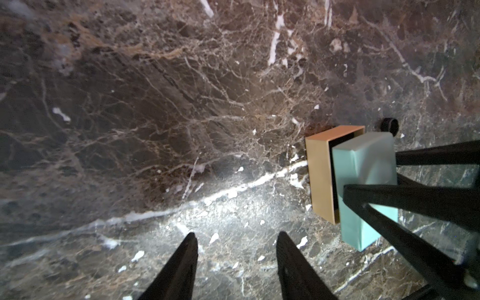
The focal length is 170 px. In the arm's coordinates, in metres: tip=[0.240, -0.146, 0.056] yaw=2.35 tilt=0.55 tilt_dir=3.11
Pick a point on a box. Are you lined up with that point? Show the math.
Box: at (320, 143)
Spot straight below the gripper: (213, 207)
Offset right in the image ≈ 0.091 m
Offset up in the image ≈ 0.047 m
Image right, in the arm's axes = (cos(yaw), sin(yaw)) = (cos(2.35), sin(2.35)) = (-0.703, 0.711)
Image up, in the arm's axes = (-sin(yaw), cos(yaw)) = (-0.711, -0.703)
Move = offset right × image right + offset up × image up = 0.091 × (-0.703, 0.711) + 0.047 × (-0.711, -0.703) = (-0.097, 0.032) m
Goal = tip + move = (0.240, -0.146) + (-0.097, 0.032) = (0.143, -0.114) m
Length of the move = √((-0.097)² + 0.032²) = 0.102 m
Lined up (within 0.02 m)? 0.102 ≥ 0.02, so no
